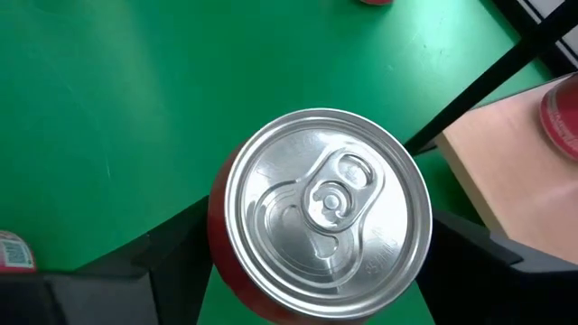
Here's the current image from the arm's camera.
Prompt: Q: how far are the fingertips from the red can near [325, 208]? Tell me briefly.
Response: Measured from the fingertips, the red can near [325, 208] is 3.8 cm away.

